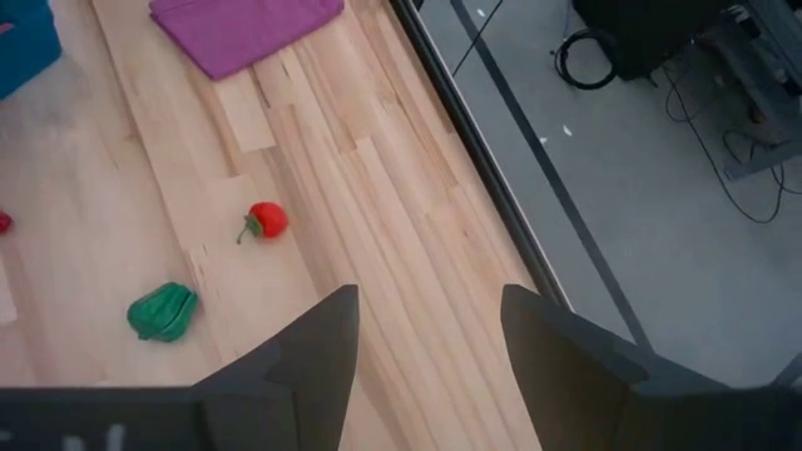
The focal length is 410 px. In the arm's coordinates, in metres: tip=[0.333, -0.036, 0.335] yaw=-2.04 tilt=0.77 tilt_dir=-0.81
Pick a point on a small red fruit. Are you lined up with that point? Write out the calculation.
Small red fruit: pixel (266, 219)
Where the gripper would land, going straight down: (302, 357)
Offset right in the image ≈ -0.053 m
Offset up in the image ≈ 0.136 m
Image right, in the arm's axes = (cos(yaw), sin(yaw)) = (cos(-2.04), sin(-2.04)) = (-0.452, -0.892)
Image up, in the arm's axes = (-sin(yaw), cos(yaw)) = (0.892, -0.452)
Move = offset right × image right + offset up × image up = -0.053 × (-0.452, -0.892) + 0.136 × (0.892, -0.452) = (0.145, -0.014) m
New position = tip + move = (0.333, -0.036) + (0.145, -0.014) = (0.478, -0.050) m
Distance to move = √(0.145² + (-0.014)²) = 0.146 m
Lined up (within 0.02 m)? 0.146 ≥ 0.02, so no
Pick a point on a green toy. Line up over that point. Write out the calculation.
Green toy: pixel (159, 313)
Where the gripper would land, going straight down: (302, 357)
Offset right in the image ≈ -0.133 m
Offset up in the image ≈ 0.031 m
Image right, in the arm's axes = (cos(yaw), sin(yaw)) = (cos(-2.04), sin(-2.04)) = (-0.452, -0.892)
Image up, in the arm's axes = (-sin(yaw), cos(yaw)) = (0.892, -0.452)
Move = offset right × image right + offset up × image up = -0.133 × (-0.452, -0.892) + 0.031 × (0.892, -0.452) = (0.088, 0.105) m
New position = tip + move = (0.333, -0.036) + (0.088, 0.105) = (0.421, 0.069) m
Distance to move = √(0.088² + 0.105²) = 0.137 m
Lined up already (within 0.02 m)? 0.137 ≥ 0.02, so no
